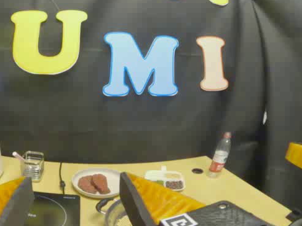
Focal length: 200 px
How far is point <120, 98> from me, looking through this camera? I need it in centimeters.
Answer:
89.3 cm
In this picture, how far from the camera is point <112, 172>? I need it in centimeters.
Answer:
81.0 cm
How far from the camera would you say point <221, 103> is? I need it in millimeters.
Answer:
1133 mm
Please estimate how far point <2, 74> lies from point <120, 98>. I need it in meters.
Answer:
0.559 m
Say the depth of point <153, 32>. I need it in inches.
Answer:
35.2 in
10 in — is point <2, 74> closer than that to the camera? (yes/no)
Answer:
No
